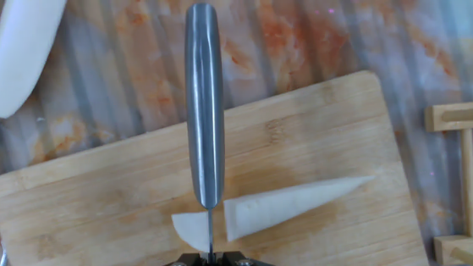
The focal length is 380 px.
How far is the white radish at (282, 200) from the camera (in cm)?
32.2
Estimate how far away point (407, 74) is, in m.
0.331
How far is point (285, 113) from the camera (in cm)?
31.7
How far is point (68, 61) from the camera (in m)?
0.334
